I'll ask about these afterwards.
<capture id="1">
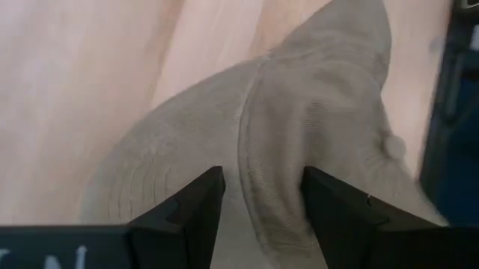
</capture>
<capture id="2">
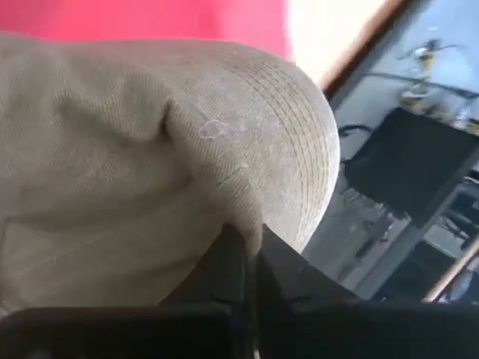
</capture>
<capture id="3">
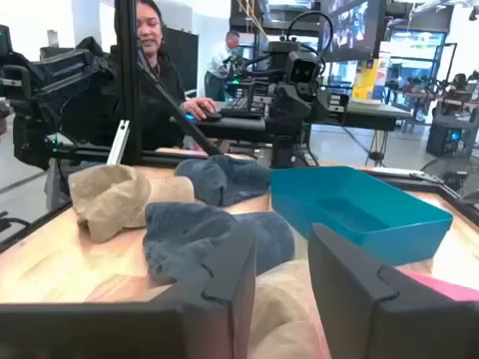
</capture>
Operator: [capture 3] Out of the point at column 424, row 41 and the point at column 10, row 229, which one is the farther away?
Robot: point at column 424, row 41
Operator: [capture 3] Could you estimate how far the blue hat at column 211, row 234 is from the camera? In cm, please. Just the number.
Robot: 42.0
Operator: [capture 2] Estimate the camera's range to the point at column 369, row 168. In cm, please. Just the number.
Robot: 221.8
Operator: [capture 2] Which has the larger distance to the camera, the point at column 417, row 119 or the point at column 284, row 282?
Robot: point at column 417, row 119
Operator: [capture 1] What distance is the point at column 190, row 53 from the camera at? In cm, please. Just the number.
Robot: 14.1
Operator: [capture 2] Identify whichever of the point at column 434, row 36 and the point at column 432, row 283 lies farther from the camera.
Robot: point at column 432, row 283
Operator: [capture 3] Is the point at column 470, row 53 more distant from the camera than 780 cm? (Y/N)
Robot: N
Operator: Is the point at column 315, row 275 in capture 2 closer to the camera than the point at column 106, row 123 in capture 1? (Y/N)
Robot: Y
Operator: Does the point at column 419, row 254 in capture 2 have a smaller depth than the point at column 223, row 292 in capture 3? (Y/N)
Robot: N
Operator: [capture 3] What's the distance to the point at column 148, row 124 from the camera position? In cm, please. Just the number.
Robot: 85.9
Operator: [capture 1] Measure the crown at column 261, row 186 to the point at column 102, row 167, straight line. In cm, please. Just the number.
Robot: 8.3
